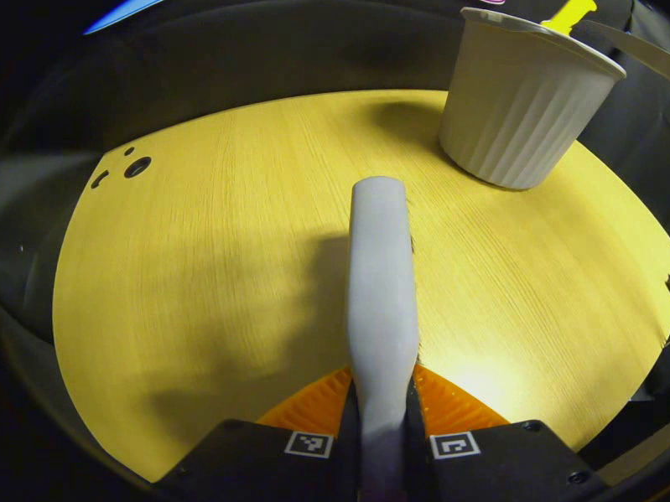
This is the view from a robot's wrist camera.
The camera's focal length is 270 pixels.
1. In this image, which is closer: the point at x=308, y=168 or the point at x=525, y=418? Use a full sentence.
Of the point at x=308, y=168 and the point at x=525, y=418, the lower depth value goes to the point at x=525, y=418.
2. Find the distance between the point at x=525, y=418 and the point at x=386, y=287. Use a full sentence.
The direct distance between the point at x=525, y=418 and the point at x=386, y=287 works out to 19.8 cm.
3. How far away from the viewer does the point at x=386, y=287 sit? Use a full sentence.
The point at x=386, y=287 lies at roughly 11.6 cm from the camera.
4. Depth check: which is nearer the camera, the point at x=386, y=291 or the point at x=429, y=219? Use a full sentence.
Between the point at x=386, y=291 and the point at x=429, y=219, the one closer to the camera is the point at x=386, y=291.
